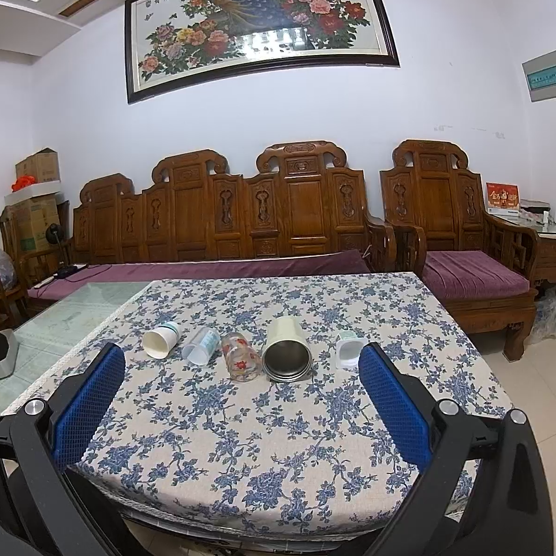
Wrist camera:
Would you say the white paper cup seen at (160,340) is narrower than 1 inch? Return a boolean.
False
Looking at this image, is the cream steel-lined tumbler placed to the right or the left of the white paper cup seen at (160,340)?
Right
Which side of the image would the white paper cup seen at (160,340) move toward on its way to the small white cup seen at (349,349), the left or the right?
Right
